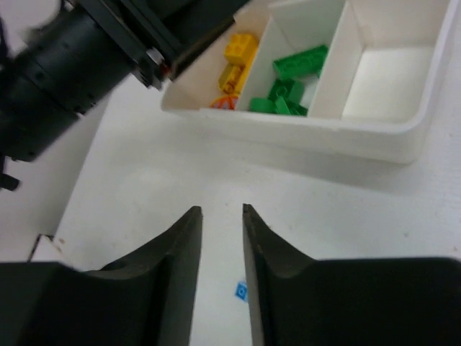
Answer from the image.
In the camera view, is neither 'the gripper is right of the block at 306,63' nor 'the block at 306,63 is left of the gripper' false?
Answer:
No
If the arm reached for the image centre instead of the white tray at 372,104, which way would it need to shift to reach the white tray at 372,104, left or right?
Answer:
Right
If the gripper slid straight sideways into the block at 306,63, which side of the block at 306,63, as the camera sees it, would not take the hit, left or right?
Answer:
Right
